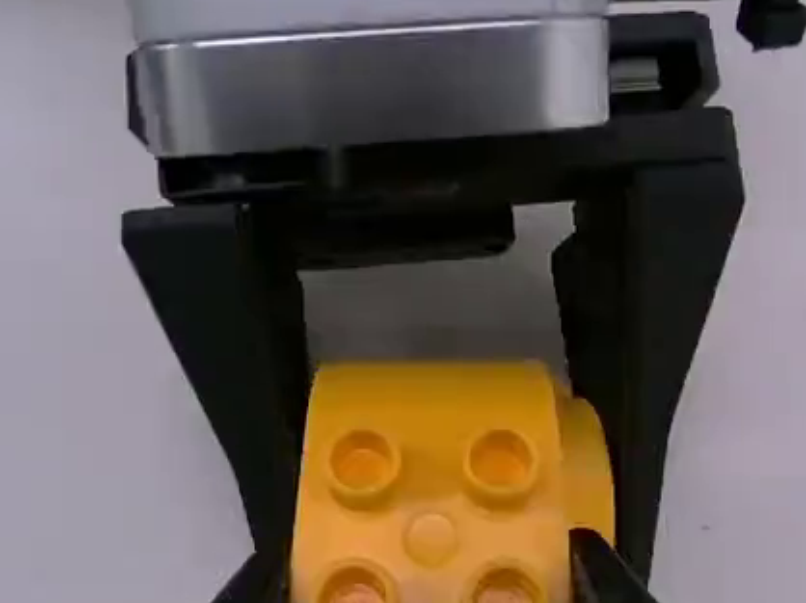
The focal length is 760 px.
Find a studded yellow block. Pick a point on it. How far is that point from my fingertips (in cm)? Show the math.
Where the fingertips would meet: pixel (439, 576), depth: about 9.5 cm
Studded yellow block: pixel (452, 474), depth: about 9.0 cm
Forward = object depth - fingertip depth = 9.0 - 9.5 = -0.5 cm
Right of the fingertips: about 0.1 cm
Down from the fingertips: about -1.4 cm
Straight-line distance = sqrt(forward^2 + right^2 + down^2) = sqrt((-0.5)^2 + 0.1^2 + (-1.4)^2) = 1.5 cm
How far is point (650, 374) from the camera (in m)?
0.129
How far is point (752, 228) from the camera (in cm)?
21.4
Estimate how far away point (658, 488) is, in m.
0.138
